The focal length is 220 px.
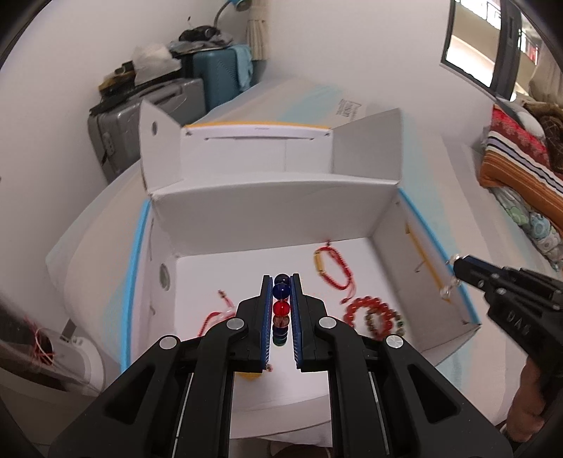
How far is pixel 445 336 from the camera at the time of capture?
0.191 metres

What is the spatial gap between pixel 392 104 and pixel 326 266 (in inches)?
44.26

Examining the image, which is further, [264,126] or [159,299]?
[264,126]

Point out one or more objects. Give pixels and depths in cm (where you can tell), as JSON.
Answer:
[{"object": "red bead bracelet", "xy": [372, 311]}, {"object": "gold tube", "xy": [319, 262], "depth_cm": 31.5}, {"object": "multicoloured glass-bead bracelet", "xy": [281, 299]}]

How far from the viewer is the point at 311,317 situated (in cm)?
8.3

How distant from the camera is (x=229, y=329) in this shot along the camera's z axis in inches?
2.86

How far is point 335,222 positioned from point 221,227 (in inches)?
6.41

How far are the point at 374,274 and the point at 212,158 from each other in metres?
0.379

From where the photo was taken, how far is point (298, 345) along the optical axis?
70 mm

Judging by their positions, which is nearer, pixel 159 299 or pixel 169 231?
pixel 159 299

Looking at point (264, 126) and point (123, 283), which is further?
point (264, 126)

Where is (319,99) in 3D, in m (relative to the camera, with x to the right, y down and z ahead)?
(0.190, -0.626, 0.881)

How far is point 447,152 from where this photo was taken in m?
0.755

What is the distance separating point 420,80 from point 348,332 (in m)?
1.316

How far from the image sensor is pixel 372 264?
32.6 cm

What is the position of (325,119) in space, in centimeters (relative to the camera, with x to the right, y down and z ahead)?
(17.8, -43.6, 75.5)

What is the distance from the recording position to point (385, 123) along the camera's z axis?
29.1 centimetres

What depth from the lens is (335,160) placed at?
47.3 cm
